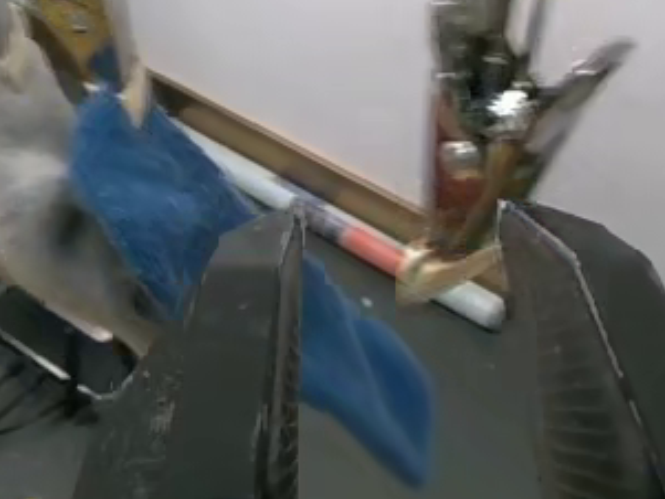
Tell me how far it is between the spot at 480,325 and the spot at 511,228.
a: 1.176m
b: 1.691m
a
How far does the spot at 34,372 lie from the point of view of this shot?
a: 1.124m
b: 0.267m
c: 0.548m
a
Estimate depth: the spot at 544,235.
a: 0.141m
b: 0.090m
b
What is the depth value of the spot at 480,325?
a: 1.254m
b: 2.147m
a
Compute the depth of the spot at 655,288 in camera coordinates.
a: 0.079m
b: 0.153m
a
